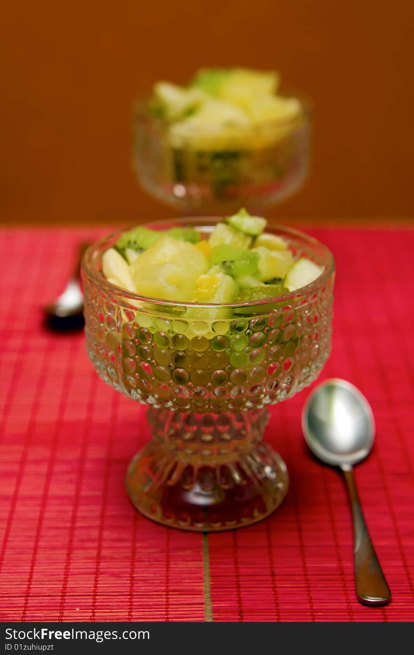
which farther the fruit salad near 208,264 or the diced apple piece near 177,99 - The diced apple piece
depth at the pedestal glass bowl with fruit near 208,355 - 42.0 centimeters
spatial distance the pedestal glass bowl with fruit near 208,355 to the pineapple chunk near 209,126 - 22.7 centimeters
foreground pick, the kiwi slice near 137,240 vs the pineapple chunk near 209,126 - The kiwi slice
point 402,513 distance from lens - 46.4 centimeters
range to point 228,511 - 46.3 centimeters
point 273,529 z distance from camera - 45.8 centimeters
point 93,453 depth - 50.0 centimeters
